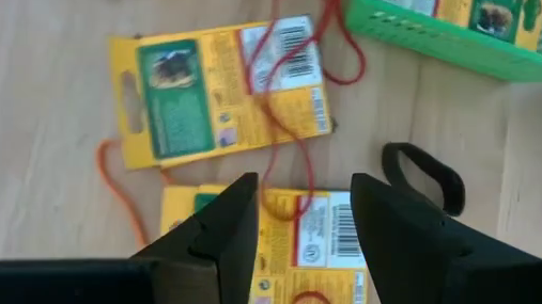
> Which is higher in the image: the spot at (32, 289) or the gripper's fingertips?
The gripper's fingertips.
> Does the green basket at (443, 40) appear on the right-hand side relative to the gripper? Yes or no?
Yes.
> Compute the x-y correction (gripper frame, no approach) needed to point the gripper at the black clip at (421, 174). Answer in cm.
7.9 centimetres right and 4.5 centimetres down.
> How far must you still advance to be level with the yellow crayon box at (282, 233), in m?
0.057 metres.
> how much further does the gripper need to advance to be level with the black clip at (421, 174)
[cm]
9.1 centimetres.
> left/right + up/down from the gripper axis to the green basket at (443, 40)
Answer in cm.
7.8 centimetres right and 3.5 centimetres up.
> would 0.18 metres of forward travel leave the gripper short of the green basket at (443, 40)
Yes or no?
No.
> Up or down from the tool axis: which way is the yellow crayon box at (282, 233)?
Down.
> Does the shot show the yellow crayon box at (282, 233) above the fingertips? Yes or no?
No.
